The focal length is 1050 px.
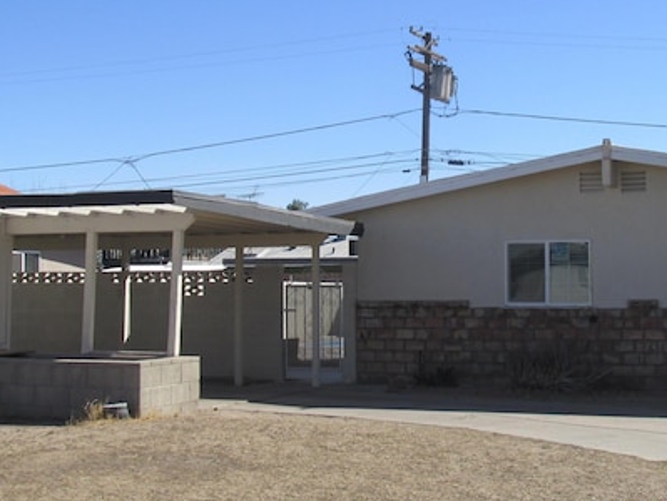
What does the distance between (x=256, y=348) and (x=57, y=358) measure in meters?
5.56

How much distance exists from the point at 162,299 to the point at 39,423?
754cm

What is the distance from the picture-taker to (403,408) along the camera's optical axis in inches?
549

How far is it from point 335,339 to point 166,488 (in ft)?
54.4

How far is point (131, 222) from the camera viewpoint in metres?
13.3

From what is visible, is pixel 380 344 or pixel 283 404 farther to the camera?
pixel 380 344

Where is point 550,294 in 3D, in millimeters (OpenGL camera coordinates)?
(3369, -690, -16141)

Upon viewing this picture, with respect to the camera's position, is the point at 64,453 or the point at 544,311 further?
the point at 544,311

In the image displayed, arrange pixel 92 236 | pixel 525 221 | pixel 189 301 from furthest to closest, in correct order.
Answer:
pixel 189 301 → pixel 525 221 → pixel 92 236

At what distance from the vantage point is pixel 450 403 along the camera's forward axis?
14.5m

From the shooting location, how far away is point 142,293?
19946mm

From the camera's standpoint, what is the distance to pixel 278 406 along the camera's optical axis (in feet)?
46.4

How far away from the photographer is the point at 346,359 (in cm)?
1749

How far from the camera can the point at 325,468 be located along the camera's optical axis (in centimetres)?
888

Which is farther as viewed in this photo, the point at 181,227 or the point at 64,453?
the point at 181,227

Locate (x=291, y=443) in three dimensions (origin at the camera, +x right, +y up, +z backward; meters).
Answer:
(-0.40, -1.85, -10.19)

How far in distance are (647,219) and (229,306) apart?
24.7 feet

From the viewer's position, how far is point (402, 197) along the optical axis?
16919 millimetres

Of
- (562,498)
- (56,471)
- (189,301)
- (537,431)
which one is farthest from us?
(189,301)

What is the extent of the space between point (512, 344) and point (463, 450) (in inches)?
259

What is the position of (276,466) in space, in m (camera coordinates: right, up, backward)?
(-0.48, -1.83, -9.00)

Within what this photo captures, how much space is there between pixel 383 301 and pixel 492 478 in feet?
28.9

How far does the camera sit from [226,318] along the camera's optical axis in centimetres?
1889
